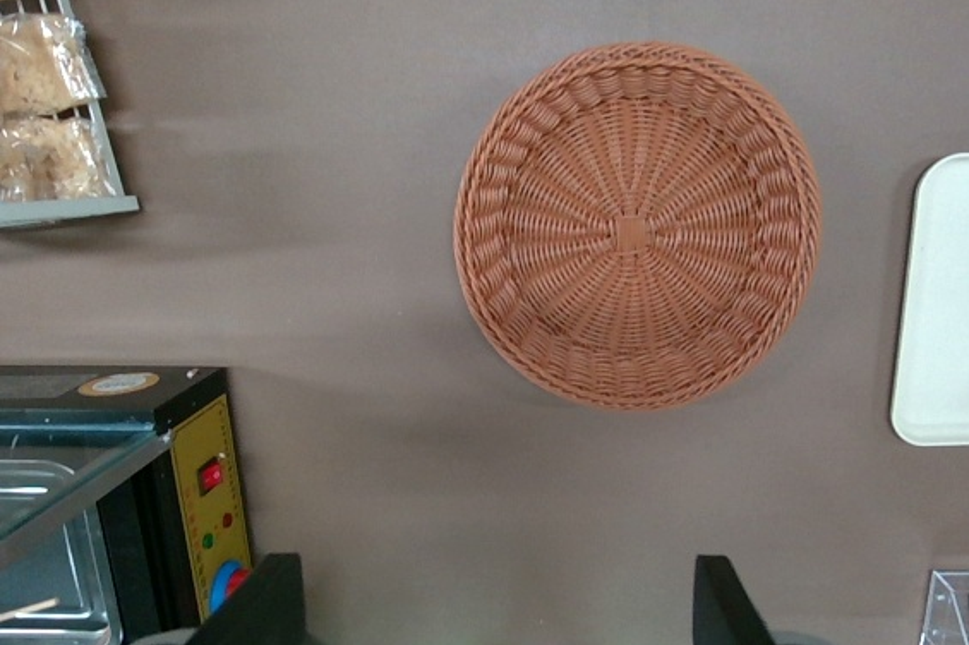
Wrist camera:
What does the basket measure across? 290 millimeters
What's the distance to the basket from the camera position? 571 millimeters
